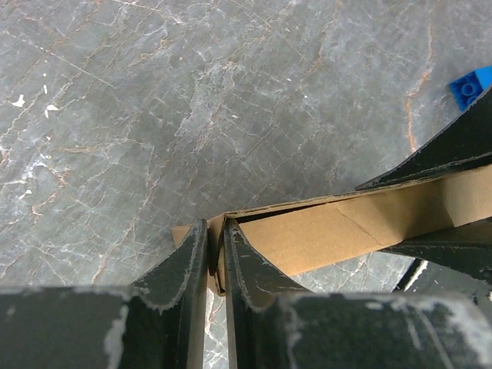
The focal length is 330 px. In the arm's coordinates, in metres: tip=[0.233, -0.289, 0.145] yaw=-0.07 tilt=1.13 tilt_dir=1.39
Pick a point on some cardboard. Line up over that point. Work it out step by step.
Cardboard: pixel (308, 234)
Spot straight below the gripper: (181, 245)
Gap right in the image: about 0.045 m
Gap up in the image: about -0.003 m
Image right, in the arm's axes = (cos(yaw), sin(yaw)) = (cos(-0.07), sin(-0.07)) = (0.998, -0.070)
Image up, in the arm's axes = (-sin(yaw), cos(yaw)) = (0.070, 0.998)
Move = gap right * image right + gap up * image up = 0.045 * (0.998, -0.070) + (-0.003) * (0.070, 0.998) = (0.045, -0.006) m
Target = tip + move = (0.233, -0.289) + (0.045, -0.006) = (0.278, -0.295) m
Length of the move = sqrt(0.045^2 + (-0.006)^2) = 0.045 m
Lined up already (within 0.02 m)? 0.045 >= 0.02, so no
